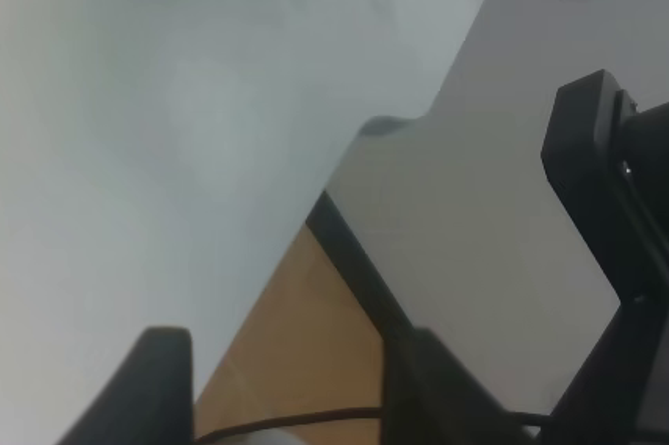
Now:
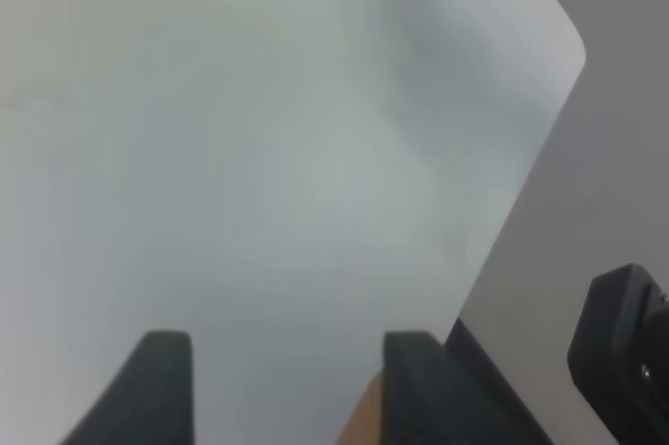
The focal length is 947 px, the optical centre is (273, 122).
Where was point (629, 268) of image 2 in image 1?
[601, 75]
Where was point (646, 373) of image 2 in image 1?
[627, 170]
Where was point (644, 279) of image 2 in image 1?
[615, 86]
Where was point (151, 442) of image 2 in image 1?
on the gripper
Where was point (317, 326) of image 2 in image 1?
[304, 65]
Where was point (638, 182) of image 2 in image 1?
[533, 74]
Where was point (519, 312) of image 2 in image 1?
[403, 209]
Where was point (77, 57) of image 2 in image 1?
out of view
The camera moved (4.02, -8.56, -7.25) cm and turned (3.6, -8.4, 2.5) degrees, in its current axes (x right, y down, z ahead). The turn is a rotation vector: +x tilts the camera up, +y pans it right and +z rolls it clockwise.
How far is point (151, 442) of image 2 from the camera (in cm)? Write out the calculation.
In image 1: it moves with the camera, so can't triangulate
Estimated depth ≈ 9.1 cm
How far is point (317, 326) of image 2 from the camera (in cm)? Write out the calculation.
In image 1: (304, 65)
Lens distortion: small
With the camera's turn undone = (304, 65) rotated by (-3.6, 8.4, -2.5) degrees = (443, 120)
Parallax in y = 120 − 326 = -206 px
Pixels from centre = 120 − 122 = -2 px
Depth = (focal length × move down − pixels from centre × move ahead) ÷ parallax = (947 × (-8.56) − (-2) × (-7.25)) ÷ (-206) = (-8106.32 − 14.5) ÷ (-206) = -8120.82 ÷ (-206) = 39.4 cm
